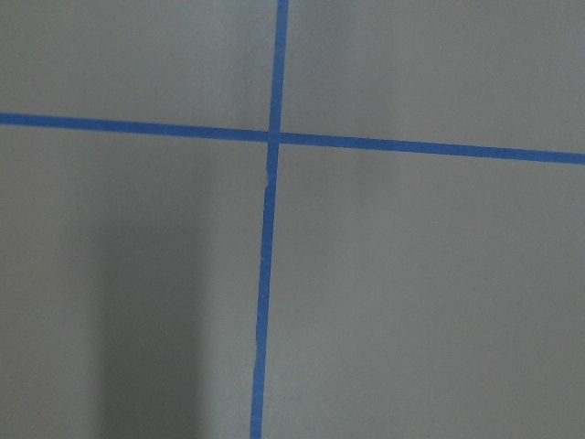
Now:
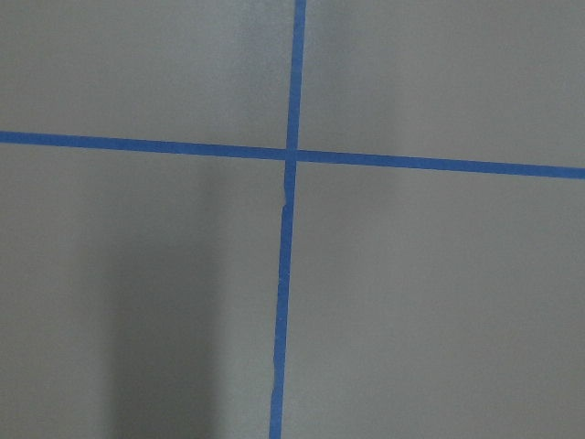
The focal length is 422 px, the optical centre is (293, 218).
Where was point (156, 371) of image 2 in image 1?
[142, 347]
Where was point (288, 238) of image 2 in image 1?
[270, 218]
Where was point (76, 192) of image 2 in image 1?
[62, 172]
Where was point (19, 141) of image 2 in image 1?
[6, 121]
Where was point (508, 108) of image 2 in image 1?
[489, 92]
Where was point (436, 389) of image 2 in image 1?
[413, 365]
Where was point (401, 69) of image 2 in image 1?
[384, 52]
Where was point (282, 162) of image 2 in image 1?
[265, 144]
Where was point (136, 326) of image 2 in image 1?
[122, 304]
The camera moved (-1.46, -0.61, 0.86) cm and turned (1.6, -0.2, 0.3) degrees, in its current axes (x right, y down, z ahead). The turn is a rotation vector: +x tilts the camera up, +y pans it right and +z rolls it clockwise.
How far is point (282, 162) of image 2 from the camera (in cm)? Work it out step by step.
In image 1: (265, 144)
Lens distortion: small
Without the rotation = (265, 144) rotated by (-1.6, 0.2, -0.3) degrees = (266, 156)
Shift in x = 266 - 282 = -16 px
Pixels from centre = 266 - 293 = -27 px
Depth = (focal length * move right - pixels from centre * move ahead) / shift = (422 * (-1.46) - (-27) * 0.86) / (-16) = (-616.12 - (-23.22)) / (-16) = -592.9 / (-16) = 37.1 cm
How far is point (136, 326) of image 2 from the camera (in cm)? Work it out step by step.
In image 1: (122, 304)
Lens distortion: small
Without the rotation = (122, 304) rotated by (-1.6, 0.2, -0.3) degrees = (123, 317)
Shift in x = 123 - 136 = -13 px
Pixels from centre = 123 - 293 = -170 px
Depth = (focal length * move right - pixels from centre * move ahead) / shift = (422 * (-1.46) - (-170) * 0.86) / (-13) = (-616.12 - (-146.2)) / (-13) = -469.92 / (-13) = 36.1 cm
